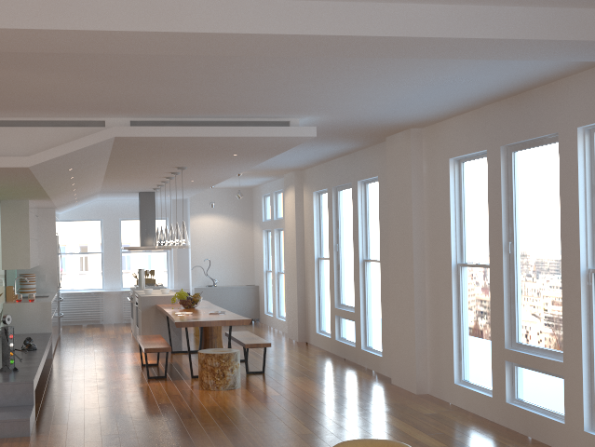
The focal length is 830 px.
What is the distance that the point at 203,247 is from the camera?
16.6 metres

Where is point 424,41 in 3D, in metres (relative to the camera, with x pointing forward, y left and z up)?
(4.49, -0.67, 0.97)

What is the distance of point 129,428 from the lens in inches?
275

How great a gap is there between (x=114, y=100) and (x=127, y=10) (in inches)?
93.5

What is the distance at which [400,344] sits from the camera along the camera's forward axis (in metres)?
8.87

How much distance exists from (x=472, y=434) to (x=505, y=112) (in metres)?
2.63

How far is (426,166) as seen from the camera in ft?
27.8

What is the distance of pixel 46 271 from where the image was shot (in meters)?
13.9

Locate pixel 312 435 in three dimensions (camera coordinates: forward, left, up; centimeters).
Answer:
(671, -12, -173)

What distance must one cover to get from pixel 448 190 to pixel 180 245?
3.49m

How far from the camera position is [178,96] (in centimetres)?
626

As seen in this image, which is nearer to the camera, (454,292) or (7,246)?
(454,292)

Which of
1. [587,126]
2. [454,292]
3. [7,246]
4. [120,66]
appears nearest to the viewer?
[120,66]

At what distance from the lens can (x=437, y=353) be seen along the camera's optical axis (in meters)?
8.29

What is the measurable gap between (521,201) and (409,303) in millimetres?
2138

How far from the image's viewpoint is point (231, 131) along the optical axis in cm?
731

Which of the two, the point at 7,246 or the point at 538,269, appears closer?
the point at 538,269

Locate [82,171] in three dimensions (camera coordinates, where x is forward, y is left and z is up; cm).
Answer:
(912, 241, 58)

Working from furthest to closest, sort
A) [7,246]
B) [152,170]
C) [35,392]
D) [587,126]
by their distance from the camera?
[7,246]
[152,170]
[35,392]
[587,126]

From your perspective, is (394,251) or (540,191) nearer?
(540,191)

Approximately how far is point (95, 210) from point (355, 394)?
9.60 m

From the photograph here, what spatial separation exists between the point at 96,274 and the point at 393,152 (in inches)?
371

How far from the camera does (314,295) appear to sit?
12.6 m
